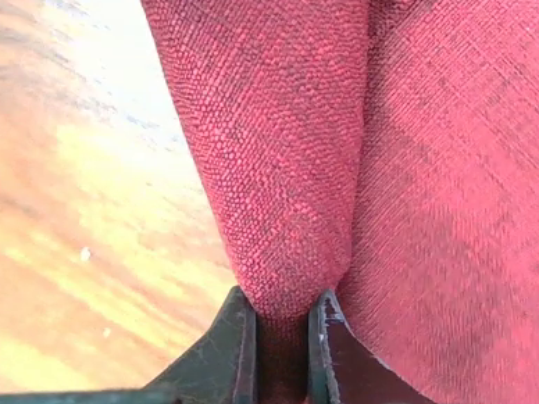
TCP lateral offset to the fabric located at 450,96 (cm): 4.0 right
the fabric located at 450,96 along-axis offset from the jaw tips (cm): 2.9
